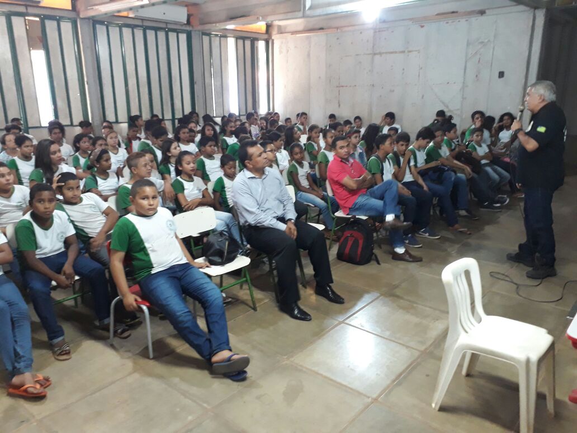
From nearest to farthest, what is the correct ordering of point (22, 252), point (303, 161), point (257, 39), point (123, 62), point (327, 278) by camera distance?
point (22, 252) → point (327, 278) → point (303, 161) → point (123, 62) → point (257, 39)

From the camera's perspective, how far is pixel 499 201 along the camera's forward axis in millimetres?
6227

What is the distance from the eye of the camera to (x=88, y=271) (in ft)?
9.53

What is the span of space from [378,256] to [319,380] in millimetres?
2140

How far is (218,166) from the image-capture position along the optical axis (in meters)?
4.80

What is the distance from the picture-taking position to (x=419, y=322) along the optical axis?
313 centimetres

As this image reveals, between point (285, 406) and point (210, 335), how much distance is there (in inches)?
23.7

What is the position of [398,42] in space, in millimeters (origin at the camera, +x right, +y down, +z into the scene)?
(2364, -3717, 9391)

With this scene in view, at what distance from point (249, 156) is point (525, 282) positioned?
259 centimetres

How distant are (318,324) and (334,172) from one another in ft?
5.29

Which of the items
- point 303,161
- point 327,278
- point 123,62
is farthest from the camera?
point 123,62

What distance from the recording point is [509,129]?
7.59 m

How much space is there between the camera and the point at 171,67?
9203 mm

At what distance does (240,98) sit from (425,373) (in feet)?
30.5

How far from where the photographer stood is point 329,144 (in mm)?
5316

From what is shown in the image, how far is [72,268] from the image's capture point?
289 centimetres

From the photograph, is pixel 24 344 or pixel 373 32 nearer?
pixel 24 344

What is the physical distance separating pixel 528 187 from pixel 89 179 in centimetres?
383

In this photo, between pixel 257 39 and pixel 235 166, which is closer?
pixel 235 166

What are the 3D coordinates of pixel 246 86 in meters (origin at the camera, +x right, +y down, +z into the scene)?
(-1.05, -3.24, 10.92)

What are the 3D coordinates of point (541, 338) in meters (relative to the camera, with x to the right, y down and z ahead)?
(1.20, 0.58, 2.08)

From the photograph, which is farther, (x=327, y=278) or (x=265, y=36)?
(x=265, y=36)

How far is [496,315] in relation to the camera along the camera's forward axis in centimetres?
324
